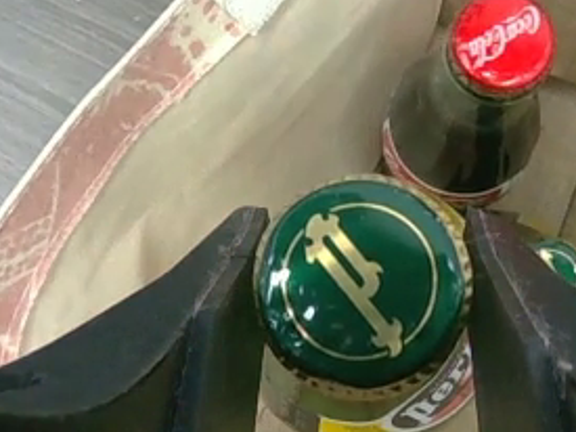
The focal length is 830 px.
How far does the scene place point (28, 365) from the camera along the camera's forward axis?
85 millimetres

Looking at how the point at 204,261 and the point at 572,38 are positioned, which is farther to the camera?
the point at 572,38

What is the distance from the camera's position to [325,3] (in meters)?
0.26

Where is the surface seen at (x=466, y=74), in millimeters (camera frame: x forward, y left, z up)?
(201, -45, 35)

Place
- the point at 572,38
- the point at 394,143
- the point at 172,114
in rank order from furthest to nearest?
the point at 572,38, the point at 394,143, the point at 172,114

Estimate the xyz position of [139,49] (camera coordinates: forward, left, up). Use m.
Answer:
(0.214, 0.038, 0.043)

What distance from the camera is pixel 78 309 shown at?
25.6 cm

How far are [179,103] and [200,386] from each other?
15.8cm

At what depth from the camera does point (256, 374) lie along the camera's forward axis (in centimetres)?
13.4

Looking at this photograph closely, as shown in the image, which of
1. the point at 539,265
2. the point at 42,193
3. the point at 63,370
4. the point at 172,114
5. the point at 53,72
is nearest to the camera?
the point at 63,370

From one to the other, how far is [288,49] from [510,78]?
3.38 inches

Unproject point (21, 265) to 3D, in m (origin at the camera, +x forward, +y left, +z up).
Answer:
(0.228, 0.070, -0.012)

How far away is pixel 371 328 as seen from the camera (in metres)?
0.12

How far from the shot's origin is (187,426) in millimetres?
89

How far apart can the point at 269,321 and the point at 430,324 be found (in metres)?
0.02

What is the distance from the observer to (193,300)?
10.4cm

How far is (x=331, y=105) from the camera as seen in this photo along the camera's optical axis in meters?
0.34

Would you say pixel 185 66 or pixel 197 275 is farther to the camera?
pixel 185 66

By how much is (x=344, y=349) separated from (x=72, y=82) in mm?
382

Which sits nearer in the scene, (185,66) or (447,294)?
(447,294)

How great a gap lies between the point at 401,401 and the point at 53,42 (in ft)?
1.28

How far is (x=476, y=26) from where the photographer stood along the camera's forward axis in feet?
0.65

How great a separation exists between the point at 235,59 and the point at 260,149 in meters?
0.07
